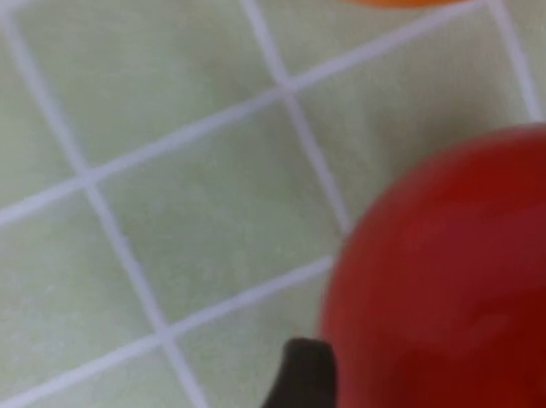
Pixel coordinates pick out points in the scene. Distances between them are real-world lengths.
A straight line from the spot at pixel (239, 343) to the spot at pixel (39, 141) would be 0.064 m long.
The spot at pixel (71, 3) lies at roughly 0.174 m from the camera.
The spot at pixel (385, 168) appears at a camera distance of 0.180 m.
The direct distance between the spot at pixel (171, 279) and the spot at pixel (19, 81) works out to 0.054 m.
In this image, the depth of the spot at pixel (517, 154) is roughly 0.128 m.
